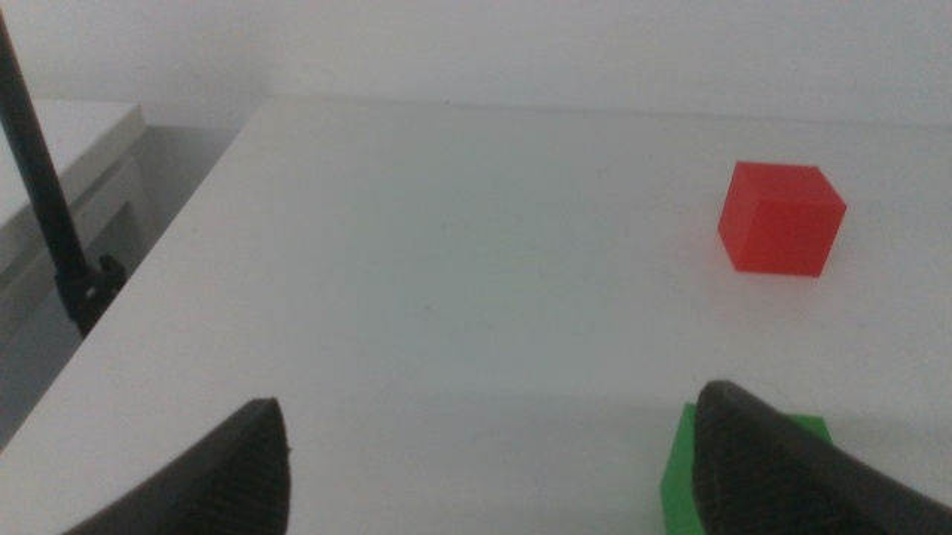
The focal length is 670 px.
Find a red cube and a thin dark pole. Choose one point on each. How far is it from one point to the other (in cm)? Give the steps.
Red cube: at (781, 219), depth: about 39.8 cm
Thin dark pole: at (43, 193), depth: about 42.8 cm
Difference in the image plane: about 45.3 cm
Depth difference = 42.8 - 39.8 = 3.0 cm
Total distance = sqrt(difference in the image plane^2 + depth difference^2) = sqrt(45.3^2 + 3.0^2) = 45.4 cm
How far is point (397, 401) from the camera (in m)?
0.325
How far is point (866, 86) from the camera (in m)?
0.590
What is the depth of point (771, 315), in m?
0.389
